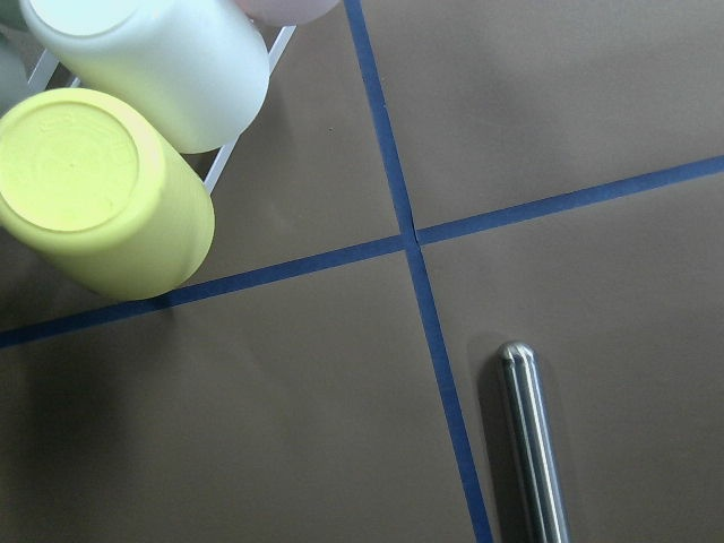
From the look of it, the rod at pixel column 532, row 454 is 30 cm from the camera.
The surface at column 639, row 499 is at a depth of 31 cm.
The range from the camera to the surface at column 403, row 87 is 32 cm.
The distance between the camera and the surface at column 98, row 23 comes out to 17 cm.
The depth at the surface at column 276, row 431 is 32 cm.
The distance between the lens and the surface at column 337, row 114 is 32 cm.
The estimated depth of the surface at column 310, row 416 from the camera is 32 cm.
The surface at column 639, row 499 and the rod at pixel column 532, row 454 sit about 7 cm from each other.
